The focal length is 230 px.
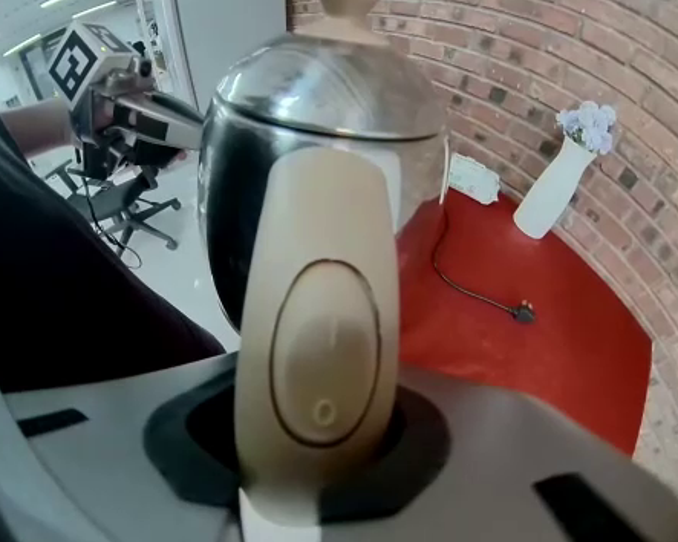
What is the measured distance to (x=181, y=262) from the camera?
45.34 inches

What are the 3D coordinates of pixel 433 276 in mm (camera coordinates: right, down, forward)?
(169, 12, 410)

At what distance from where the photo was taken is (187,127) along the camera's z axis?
15.9cm

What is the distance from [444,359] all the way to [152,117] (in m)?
0.464

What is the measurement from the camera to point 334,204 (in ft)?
0.221

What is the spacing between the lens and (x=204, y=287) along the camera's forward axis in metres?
1.100

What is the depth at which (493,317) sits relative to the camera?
1.241 ft

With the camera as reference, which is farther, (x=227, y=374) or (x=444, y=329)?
(x=444, y=329)

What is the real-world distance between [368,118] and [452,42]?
736mm

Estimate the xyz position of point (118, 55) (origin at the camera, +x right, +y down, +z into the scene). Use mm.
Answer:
(-198, -194, 95)

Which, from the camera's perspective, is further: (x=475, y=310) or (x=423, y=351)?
(x=475, y=310)

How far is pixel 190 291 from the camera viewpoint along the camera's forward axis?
1.072m

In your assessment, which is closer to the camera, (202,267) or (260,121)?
(260,121)

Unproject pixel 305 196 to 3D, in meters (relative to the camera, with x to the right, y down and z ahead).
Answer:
(-0.010, -0.023, 0.067)

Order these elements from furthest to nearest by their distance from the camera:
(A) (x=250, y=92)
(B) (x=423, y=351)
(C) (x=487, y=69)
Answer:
(C) (x=487, y=69) → (B) (x=423, y=351) → (A) (x=250, y=92)

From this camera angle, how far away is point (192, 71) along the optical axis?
0.627 metres

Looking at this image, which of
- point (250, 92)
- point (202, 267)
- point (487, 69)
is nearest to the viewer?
point (250, 92)

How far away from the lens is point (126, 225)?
3.390ft

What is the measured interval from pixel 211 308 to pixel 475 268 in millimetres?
1097

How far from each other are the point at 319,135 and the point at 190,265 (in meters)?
1.361

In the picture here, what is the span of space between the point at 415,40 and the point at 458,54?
0.496ft

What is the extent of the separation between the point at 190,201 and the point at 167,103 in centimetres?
159.8

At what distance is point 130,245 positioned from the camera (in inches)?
44.54
